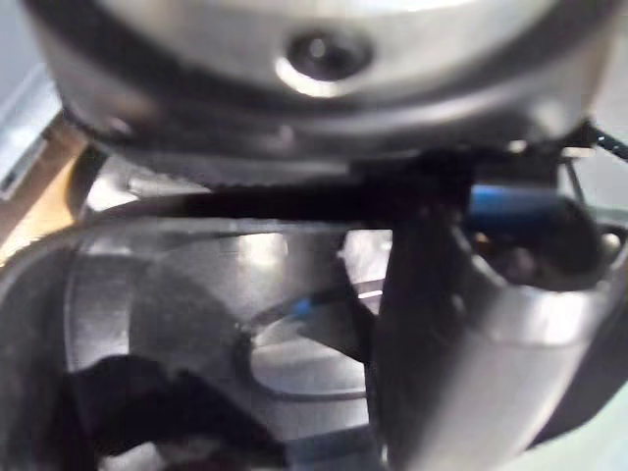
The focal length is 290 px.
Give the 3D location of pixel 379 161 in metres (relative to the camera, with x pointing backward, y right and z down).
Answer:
(-0.077, 0.014, -0.023)

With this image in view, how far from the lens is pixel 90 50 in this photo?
0.236 feet

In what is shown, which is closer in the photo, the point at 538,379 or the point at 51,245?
the point at 538,379

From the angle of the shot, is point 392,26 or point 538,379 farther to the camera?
point 392,26

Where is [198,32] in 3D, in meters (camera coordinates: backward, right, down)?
(-0.070, -0.031, -0.052)

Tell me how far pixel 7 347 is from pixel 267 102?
9.2 cm

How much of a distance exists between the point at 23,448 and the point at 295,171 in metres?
0.109

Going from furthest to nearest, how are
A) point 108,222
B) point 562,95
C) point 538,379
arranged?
point 562,95, point 108,222, point 538,379

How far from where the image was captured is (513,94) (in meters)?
0.084

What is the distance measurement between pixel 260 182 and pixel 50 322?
107mm

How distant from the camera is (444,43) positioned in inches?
2.87

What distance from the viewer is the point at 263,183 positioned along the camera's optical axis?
3.03 inches

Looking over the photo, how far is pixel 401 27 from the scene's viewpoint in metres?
0.074

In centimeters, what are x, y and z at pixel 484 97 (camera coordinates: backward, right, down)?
(-8.6, 4.6, -4.5)

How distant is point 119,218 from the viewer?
0.069 m

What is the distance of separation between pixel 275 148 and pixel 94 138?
0.208ft

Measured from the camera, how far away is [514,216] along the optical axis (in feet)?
0.139

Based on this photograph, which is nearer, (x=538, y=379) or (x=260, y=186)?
(x=538, y=379)

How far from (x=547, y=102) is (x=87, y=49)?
129mm

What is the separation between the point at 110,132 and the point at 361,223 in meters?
0.079

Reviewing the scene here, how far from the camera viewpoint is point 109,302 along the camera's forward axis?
12.9cm

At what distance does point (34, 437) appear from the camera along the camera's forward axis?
105 millimetres

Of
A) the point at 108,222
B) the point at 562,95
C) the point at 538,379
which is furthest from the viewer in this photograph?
the point at 562,95
